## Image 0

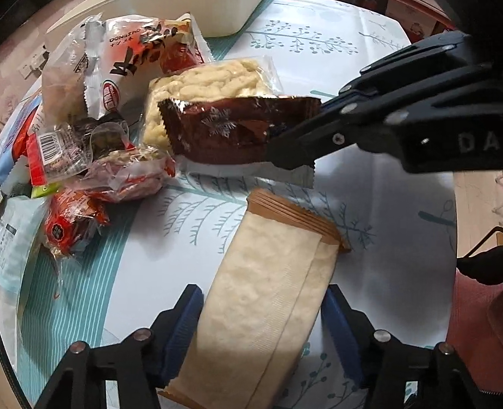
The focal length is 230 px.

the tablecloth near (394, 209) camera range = 0.144 m
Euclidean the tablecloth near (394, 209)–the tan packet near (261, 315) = 0.116 m
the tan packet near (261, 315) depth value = 0.105 m
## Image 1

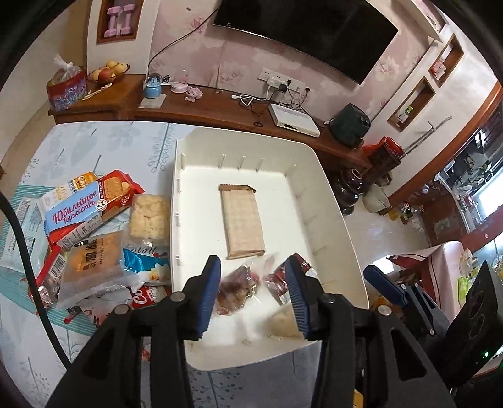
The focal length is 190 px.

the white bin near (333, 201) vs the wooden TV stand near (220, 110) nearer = The white bin
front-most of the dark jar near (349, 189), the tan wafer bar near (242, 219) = The tan wafer bar
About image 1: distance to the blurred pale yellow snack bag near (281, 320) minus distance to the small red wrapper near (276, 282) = -0.043 m
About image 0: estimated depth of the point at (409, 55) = 0.082 m
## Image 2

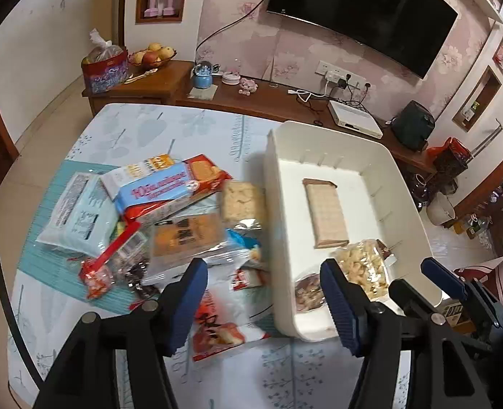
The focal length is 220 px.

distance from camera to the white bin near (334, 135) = 0.352 m
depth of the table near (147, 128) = 0.393 m
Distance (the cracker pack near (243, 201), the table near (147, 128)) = 0.263 m
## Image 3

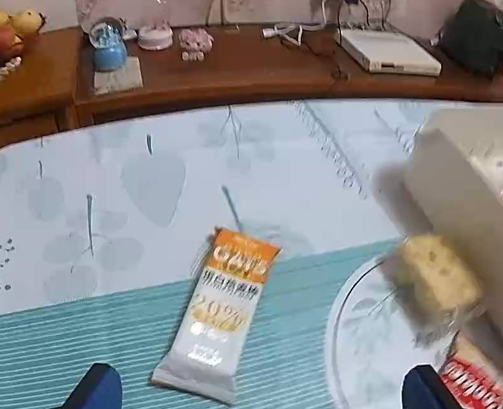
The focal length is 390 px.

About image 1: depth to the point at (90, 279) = 0.143 m
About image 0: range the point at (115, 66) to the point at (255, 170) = 0.134 m
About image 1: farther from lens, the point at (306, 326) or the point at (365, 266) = The point at (365, 266)
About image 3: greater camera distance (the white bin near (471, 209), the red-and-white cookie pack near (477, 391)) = The white bin
